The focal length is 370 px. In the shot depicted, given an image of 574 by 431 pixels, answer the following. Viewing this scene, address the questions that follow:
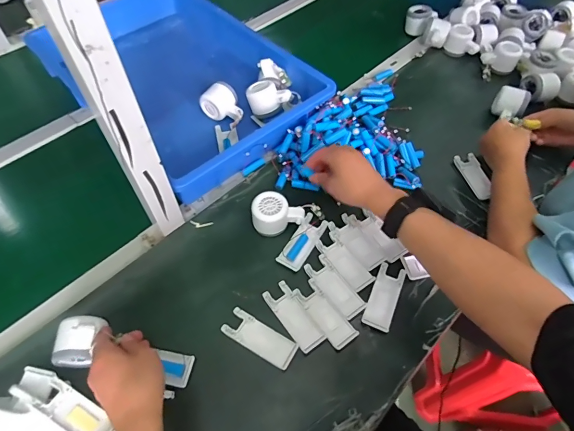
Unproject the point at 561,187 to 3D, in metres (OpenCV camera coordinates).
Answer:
(0.467, -0.047, 0.625)

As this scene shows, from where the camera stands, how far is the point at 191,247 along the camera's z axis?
614 millimetres

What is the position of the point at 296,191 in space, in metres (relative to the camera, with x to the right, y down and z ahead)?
(0.018, -0.044, 0.672)

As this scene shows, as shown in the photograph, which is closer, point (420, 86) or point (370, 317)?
point (370, 317)

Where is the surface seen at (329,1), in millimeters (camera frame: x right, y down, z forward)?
(173, -869, 1516)

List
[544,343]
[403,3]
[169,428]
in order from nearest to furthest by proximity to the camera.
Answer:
[544,343] < [169,428] < [403,3]

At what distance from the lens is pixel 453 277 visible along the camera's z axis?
0.435m

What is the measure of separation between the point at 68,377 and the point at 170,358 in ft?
0.419

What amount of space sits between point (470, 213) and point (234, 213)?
41.6cm

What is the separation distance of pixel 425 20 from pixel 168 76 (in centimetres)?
63.8

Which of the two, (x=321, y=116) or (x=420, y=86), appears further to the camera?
(x=420, y=86)

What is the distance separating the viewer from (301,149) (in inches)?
26.45

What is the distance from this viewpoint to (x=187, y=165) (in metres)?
0.697

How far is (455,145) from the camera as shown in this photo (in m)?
0.749

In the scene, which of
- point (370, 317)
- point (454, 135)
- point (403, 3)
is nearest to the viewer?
point (370, 317)

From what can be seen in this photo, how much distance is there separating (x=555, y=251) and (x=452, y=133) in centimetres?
37.7

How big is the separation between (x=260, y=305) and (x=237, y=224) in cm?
15.7

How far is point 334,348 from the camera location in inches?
20.19

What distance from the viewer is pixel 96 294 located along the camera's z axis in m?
0.535

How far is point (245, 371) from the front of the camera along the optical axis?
49.4 cm

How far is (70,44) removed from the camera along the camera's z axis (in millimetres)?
326

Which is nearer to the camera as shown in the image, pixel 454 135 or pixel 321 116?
pixel 321 116

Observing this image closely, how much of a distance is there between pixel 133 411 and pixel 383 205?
0.379 m
